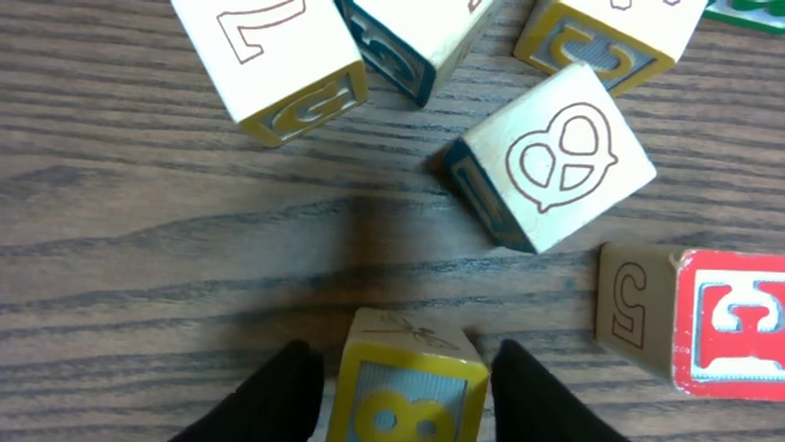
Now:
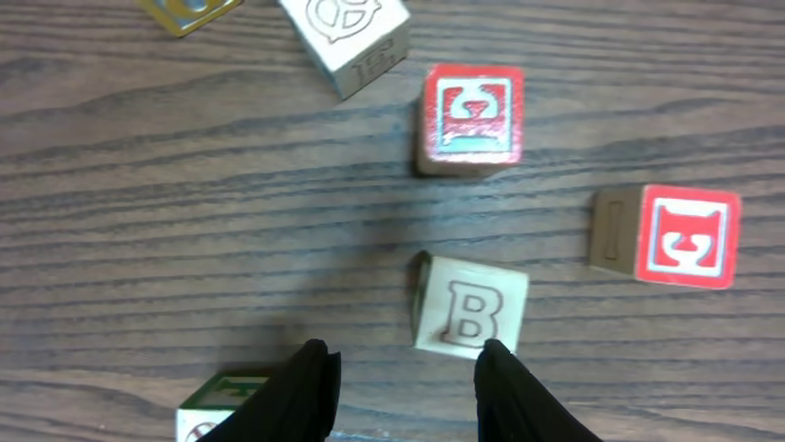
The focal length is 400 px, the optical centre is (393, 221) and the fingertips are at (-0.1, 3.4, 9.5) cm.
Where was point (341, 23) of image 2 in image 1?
[557, 183]
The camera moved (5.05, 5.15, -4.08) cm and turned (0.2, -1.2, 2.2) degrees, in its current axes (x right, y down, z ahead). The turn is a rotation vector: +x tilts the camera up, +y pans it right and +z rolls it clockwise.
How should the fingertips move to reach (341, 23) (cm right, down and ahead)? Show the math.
In image 1: (557, 183)
Lens distortion: small
Corrected for the turn = (557, 183) rotated by (-0.2, 1.2, -2.2) degrees = (565, 178)
Parallax in x = 565 − 341 = 224 px
Pixels from centre = 565 − 393 = 172 px
Depth = (focal length × move right − pixels from centre × move ahead) / parallax = (400 × 5.05 − 172 × (-4.08)) / 224 = (2020 − (-701.76)) / 224 = 2721.76 / 224 = 12.2 cm
Right of the camera = (x − centre x) × depth / focal length = (341 − 393) × 12.2 / 400 = -1.6 cm
Down from the camera = (y − centre y) × depth / focal length = (23 − 221) × 12.2 / 400 = -6.0 cm
From the fingertips = (right, down, depth) − fingertips = (-1.6, -6.0, 12.2) − (-0.1, 3.4, 9.5) = (-1.5, -9.4, 2.7) cm
Between the fingers? no
